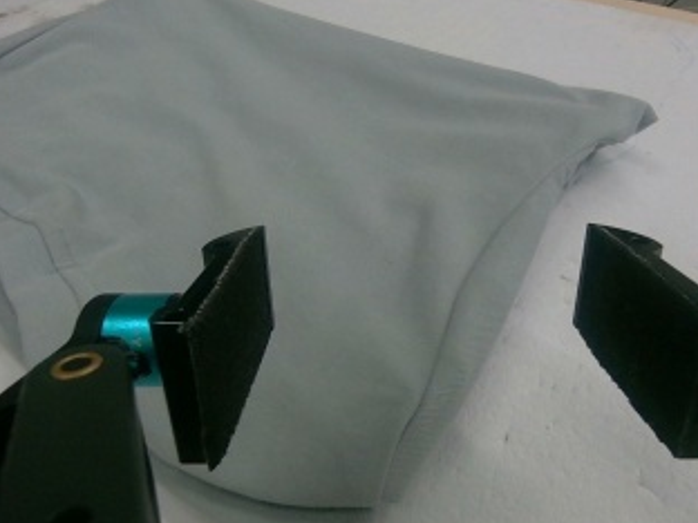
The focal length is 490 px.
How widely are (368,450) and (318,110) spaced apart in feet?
0.598

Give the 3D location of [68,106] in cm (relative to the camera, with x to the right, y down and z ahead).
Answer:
(-15.5, -8.6, 27.6)

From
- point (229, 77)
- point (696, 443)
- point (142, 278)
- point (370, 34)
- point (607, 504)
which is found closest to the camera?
point (696, 443)

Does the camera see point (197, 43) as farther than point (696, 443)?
Yes

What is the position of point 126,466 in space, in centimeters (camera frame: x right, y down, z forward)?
(-2.4, 2.2, 5.2)

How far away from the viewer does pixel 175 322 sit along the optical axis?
7.2 centimetres

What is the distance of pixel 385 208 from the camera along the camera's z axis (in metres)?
0.211

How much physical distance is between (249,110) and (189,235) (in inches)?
3.46

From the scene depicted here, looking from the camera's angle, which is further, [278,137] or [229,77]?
[229,77]

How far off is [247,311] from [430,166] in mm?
152

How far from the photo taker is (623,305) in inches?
3.48

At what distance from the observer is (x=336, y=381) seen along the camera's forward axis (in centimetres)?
16.2

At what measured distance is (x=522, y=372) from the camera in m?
0.159

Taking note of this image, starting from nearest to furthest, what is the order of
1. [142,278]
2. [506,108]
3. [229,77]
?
1. [142,278]
2. [506,108]
3. [229,77]

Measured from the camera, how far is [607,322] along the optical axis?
0.093m

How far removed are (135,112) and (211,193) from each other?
0.091m

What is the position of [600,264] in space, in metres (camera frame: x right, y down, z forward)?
(0.051, 0.001, 0.095)

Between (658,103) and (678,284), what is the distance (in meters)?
0.235

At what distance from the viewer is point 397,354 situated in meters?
0.167

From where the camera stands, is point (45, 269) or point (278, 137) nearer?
point (45, 269)

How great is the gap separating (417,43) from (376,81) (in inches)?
2.66

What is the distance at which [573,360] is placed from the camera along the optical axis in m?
0.160

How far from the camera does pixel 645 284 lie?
3.23 inches
